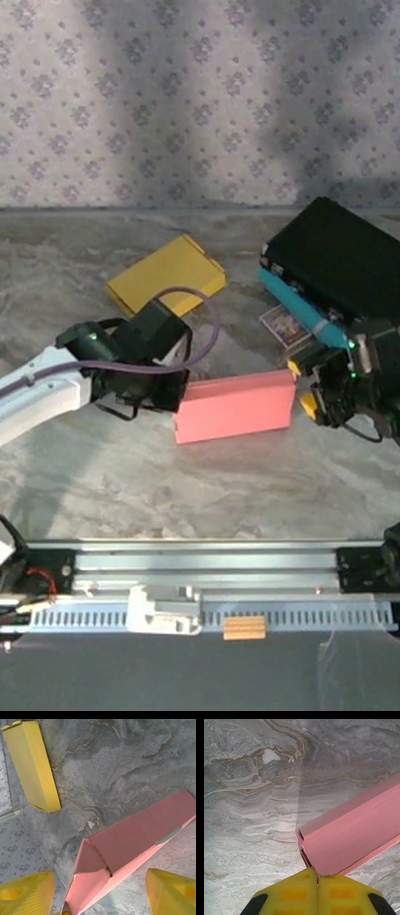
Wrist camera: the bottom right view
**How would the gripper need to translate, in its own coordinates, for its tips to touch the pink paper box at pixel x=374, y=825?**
right: 0.038 m; up: 0.020 m; forward: 0.027 m

